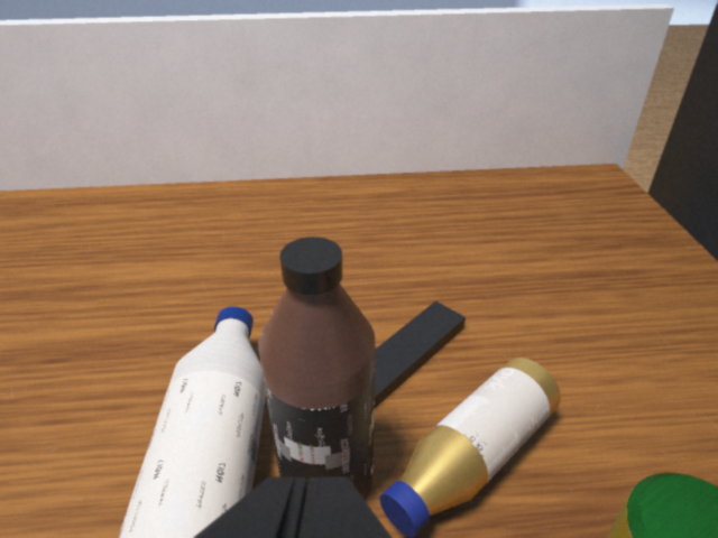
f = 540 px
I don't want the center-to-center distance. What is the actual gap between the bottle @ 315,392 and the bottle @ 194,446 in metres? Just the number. 0.013
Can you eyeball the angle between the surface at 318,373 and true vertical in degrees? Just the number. 26
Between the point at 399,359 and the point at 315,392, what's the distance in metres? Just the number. 0.179
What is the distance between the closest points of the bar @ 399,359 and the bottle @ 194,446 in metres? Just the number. 0.050
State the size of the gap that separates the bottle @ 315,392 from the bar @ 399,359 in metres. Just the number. 0.022
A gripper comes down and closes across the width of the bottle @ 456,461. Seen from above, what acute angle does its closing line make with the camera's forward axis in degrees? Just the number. 43
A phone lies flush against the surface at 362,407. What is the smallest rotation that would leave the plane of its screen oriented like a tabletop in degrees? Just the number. 90
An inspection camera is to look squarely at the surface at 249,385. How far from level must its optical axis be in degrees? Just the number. 37
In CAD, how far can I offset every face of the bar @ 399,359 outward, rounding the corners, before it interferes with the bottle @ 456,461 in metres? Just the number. 0.055
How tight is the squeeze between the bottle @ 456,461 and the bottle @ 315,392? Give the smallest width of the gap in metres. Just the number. 0.014
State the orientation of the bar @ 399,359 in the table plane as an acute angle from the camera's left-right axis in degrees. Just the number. 47
